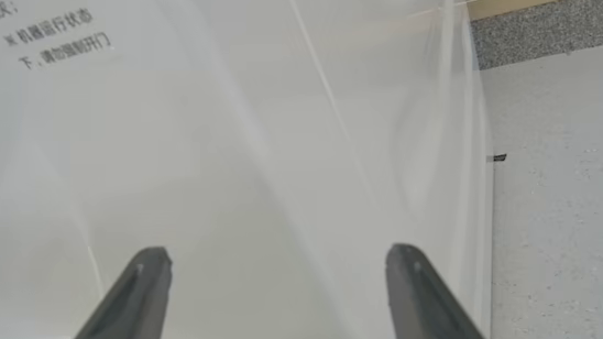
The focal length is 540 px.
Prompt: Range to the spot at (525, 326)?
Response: 20.1 inches.

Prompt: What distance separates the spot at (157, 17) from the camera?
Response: 4.9 inches.

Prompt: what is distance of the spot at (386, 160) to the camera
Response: 9.8 inches.

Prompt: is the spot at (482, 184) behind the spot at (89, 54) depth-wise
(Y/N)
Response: Y.

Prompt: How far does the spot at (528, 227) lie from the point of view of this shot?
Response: 23.3 inches.

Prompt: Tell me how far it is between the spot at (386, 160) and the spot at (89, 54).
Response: 5.9 inches.

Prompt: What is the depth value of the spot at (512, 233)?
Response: 23.3 inches.

